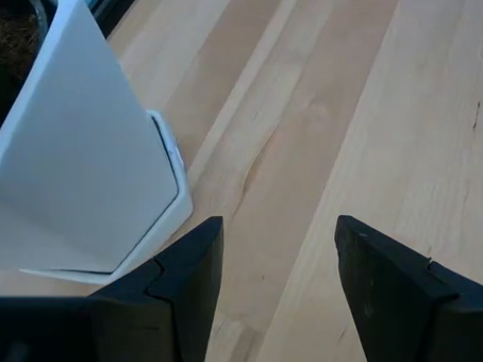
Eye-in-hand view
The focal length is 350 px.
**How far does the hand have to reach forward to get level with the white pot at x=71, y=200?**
It's 25 mm.

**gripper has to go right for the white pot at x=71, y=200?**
Nope

